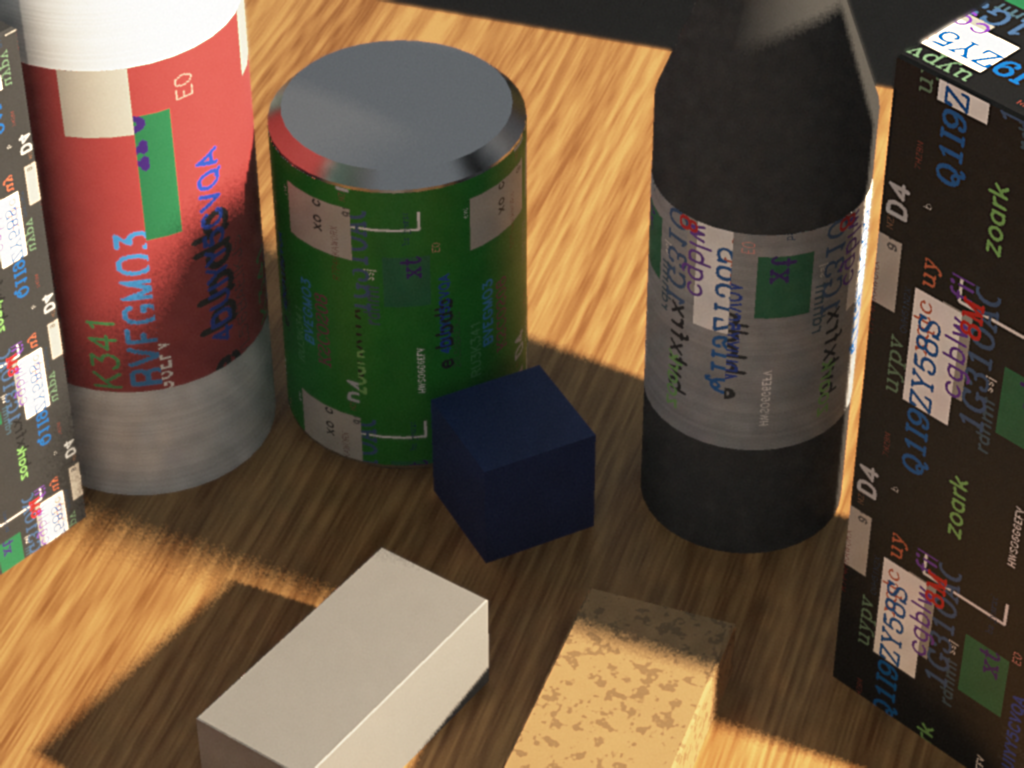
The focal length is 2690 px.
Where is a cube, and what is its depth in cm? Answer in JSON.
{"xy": [513, 463], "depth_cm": 75.9}
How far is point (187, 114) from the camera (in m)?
0.72
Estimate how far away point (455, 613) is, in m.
0.72
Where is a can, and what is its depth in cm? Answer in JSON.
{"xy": [397, 240], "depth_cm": 75.0}
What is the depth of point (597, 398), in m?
0.83
